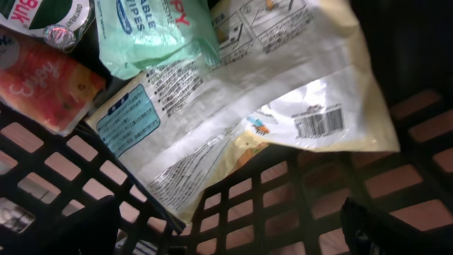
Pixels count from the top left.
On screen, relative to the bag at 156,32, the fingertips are lower.
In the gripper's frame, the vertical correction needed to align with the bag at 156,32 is 0.06 meters up.
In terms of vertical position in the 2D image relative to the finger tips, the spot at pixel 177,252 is further down.
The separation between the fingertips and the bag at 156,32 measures 0.09 meters.
